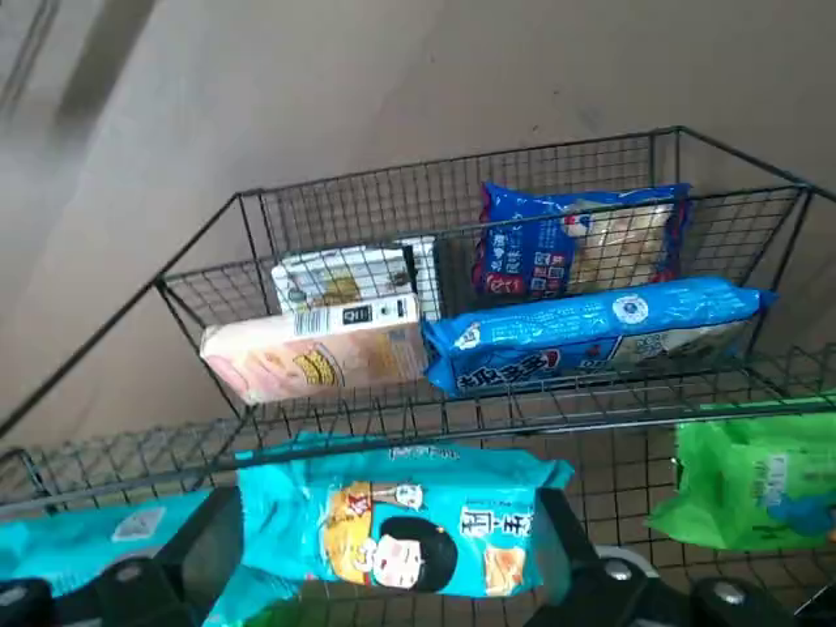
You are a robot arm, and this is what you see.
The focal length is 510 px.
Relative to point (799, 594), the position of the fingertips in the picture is higher.
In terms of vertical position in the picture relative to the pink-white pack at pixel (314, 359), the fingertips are further down.
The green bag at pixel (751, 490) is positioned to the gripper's right.
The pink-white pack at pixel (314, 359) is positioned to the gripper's left.
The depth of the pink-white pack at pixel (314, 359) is 366 mm.
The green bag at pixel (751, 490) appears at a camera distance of 157 mm.
